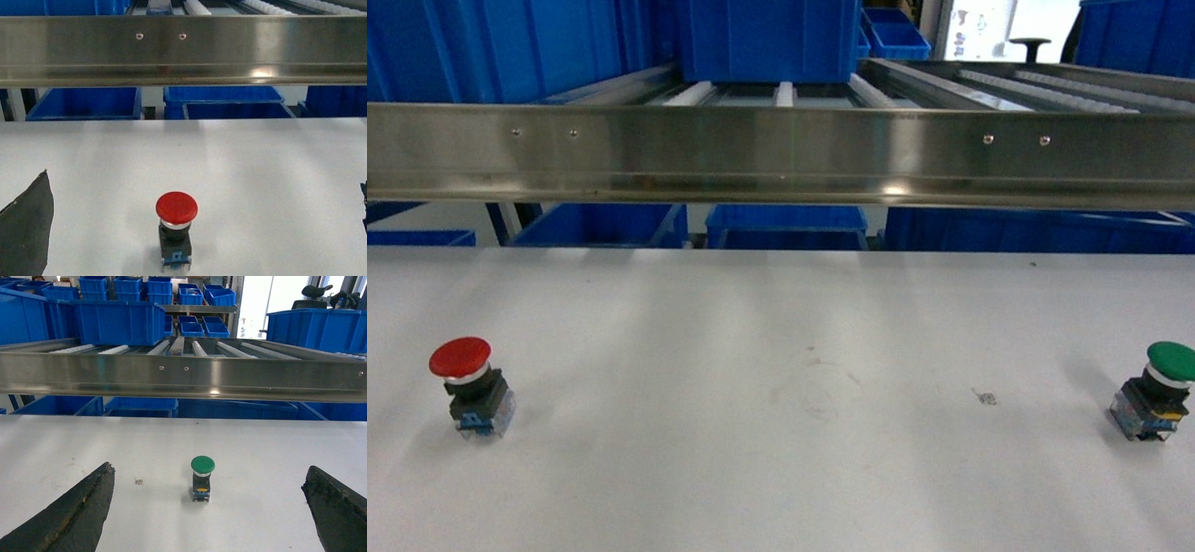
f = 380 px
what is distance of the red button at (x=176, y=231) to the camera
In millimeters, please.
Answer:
351
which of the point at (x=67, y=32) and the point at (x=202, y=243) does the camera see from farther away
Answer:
point at (x=67, y=32)
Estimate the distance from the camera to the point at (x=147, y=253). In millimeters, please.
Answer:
398
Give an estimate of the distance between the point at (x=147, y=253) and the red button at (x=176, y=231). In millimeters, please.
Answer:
65
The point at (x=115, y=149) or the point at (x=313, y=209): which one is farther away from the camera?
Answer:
point at (x=115, y=149)
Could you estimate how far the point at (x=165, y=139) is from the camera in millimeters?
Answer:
568
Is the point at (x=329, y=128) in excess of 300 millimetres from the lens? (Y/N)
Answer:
Y
